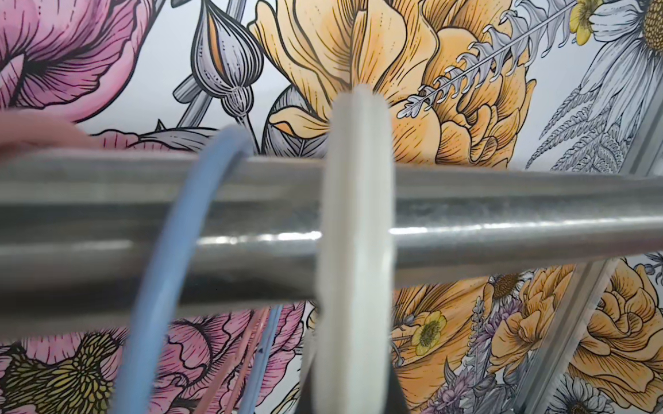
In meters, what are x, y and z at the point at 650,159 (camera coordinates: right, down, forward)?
(0.495, -0.070, 0.566)

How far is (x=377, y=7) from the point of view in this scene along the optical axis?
290mm

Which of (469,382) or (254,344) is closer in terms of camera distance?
(254,344)

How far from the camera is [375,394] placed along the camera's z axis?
7.2 cm

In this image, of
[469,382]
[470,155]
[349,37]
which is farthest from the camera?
[469,382]

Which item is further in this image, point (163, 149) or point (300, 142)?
point (300, 142)

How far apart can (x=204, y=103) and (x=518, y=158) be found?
0.375m

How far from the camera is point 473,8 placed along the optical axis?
1.085ft

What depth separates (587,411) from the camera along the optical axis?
716 millimetres

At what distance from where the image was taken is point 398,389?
82 mm

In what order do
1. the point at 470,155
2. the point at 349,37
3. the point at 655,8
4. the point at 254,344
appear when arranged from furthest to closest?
the point at 655,8
the point at 470,155
the point at 254,344
the point at 349,37

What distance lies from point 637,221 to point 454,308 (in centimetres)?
46.3

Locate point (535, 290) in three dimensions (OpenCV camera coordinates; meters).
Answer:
(0.333, 0.123, 0.635)

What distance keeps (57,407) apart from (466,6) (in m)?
0.447

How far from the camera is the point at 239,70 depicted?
26.6 centimetres

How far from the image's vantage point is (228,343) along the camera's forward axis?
37.4 centimetres

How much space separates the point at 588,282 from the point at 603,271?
3.1 centimetres

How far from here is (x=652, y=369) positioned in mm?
620

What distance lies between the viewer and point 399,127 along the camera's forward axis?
13.97 inches

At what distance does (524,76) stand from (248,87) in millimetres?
309

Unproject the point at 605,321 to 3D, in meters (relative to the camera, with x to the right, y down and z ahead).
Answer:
(0.472, 0.180, 0.671)

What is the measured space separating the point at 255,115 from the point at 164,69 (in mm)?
68
